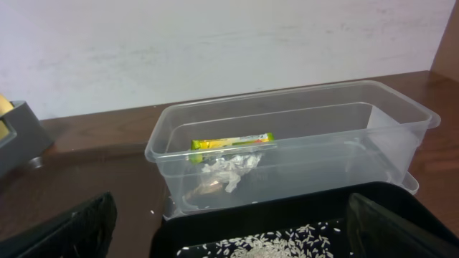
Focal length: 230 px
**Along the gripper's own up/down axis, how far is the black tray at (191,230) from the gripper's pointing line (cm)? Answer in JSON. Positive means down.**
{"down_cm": 13.6}

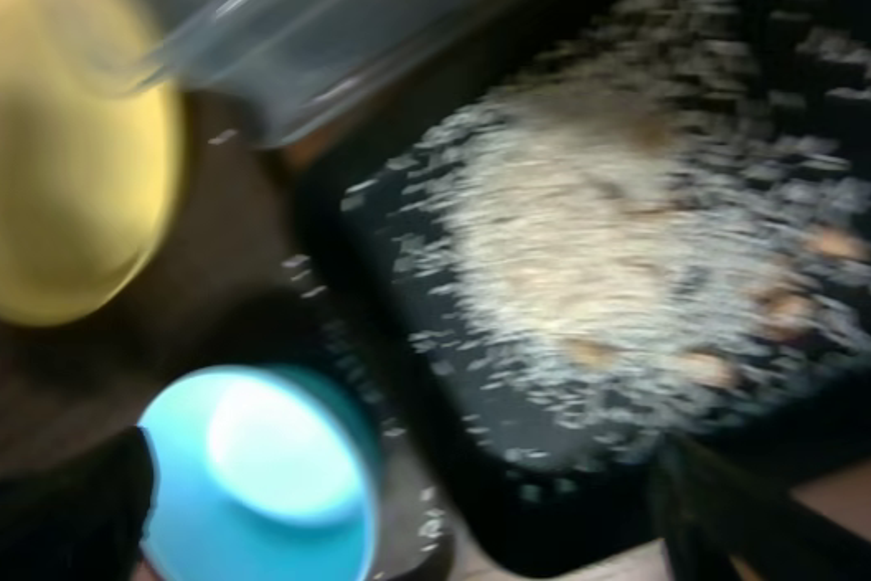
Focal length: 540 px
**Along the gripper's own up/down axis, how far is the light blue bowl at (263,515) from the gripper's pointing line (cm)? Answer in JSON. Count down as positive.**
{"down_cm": 15.7}

